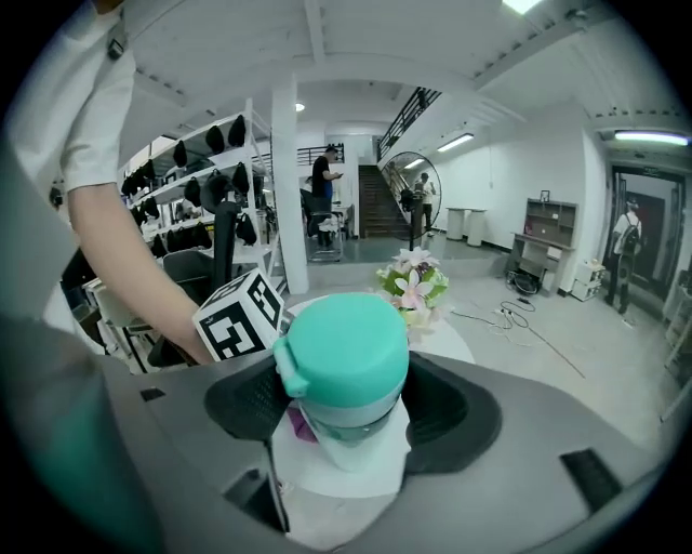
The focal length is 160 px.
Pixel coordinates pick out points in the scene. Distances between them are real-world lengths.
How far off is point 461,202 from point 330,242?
3513 mm

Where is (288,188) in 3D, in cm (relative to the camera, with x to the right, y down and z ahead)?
(-66.6, -91.1, 166.9)

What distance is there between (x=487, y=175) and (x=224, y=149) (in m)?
4.422

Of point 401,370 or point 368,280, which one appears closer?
point 401,370

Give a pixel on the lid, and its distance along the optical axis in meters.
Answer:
[344, 363], 0.062 meters

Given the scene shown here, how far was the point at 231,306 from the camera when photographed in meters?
0.124

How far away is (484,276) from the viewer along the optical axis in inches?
87.10

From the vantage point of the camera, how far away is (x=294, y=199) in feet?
5.663

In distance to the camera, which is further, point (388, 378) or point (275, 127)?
point (275, 127)

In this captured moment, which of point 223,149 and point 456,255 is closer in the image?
point 223,149

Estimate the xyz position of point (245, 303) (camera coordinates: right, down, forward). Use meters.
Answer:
(-0.086, 0.028, 0.124)

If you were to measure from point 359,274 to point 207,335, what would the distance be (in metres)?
2.031

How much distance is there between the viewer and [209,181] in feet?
1.639

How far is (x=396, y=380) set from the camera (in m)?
0.064

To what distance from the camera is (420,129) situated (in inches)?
117.36

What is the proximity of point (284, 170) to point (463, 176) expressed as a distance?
162.74 inches

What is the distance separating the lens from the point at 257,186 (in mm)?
1213

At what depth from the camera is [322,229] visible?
2071 mm
